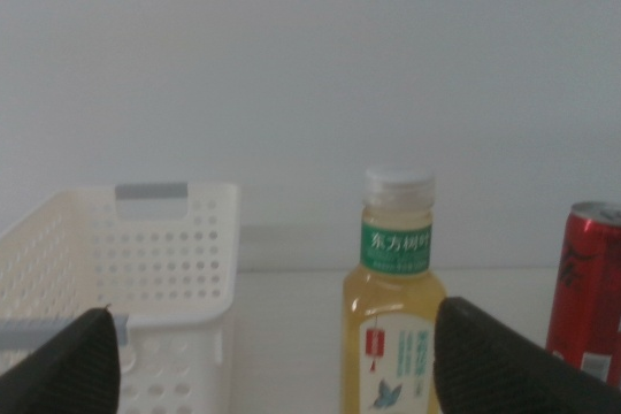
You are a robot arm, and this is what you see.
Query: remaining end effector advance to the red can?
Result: 196 millimetres.
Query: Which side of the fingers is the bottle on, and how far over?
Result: Right 75 millimetres.
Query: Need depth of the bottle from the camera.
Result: 305 millimetres.
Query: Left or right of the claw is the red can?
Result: Right.
